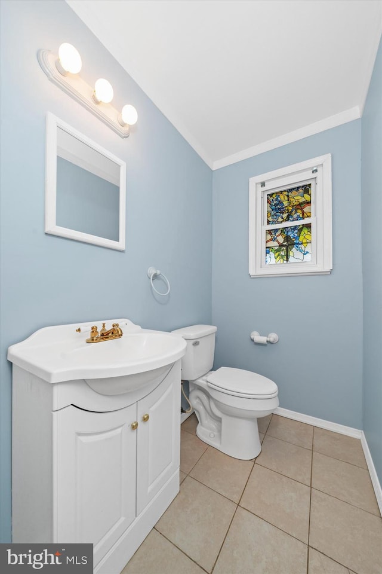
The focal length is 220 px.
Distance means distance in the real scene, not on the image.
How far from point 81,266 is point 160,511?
118cm

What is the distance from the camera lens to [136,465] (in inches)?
33.0

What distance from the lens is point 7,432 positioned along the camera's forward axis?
2.60 feet

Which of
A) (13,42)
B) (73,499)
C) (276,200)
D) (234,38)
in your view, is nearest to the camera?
(73,499)

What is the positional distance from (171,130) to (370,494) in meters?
2.57

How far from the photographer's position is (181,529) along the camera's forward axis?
3.07 ft

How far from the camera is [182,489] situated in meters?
1.13

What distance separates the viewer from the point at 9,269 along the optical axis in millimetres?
801

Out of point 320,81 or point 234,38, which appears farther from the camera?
point 320,81

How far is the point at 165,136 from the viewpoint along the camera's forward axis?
159 cm

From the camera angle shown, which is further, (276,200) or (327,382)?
(276,200)

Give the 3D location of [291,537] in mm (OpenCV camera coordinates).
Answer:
(424, 1057, 912)

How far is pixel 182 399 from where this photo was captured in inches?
69.7

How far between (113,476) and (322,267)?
1.77 meters

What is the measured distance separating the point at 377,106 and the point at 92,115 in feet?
5.03

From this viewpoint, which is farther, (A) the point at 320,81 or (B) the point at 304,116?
(B) the point at 304,116

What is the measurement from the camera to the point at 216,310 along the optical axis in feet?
7.11

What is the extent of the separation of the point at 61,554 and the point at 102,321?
770 mm

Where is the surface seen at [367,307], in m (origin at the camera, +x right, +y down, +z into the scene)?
(1.16, 0.14, 1.42)

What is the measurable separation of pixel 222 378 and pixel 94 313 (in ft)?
3.12

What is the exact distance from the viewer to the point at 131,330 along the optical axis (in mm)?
1213

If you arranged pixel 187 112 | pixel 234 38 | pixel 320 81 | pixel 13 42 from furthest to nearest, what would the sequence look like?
pixel 187 112
pixel 320 81
pixel 234 38
pixel 13 42

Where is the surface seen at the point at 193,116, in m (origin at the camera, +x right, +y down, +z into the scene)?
(0.02, -1.34, 1.71)
